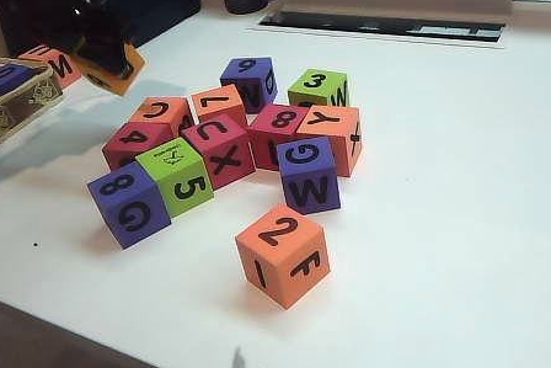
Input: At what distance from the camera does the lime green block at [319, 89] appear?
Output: 605 mm
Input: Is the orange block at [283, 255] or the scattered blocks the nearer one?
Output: the orange block
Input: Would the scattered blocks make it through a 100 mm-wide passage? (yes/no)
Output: yes
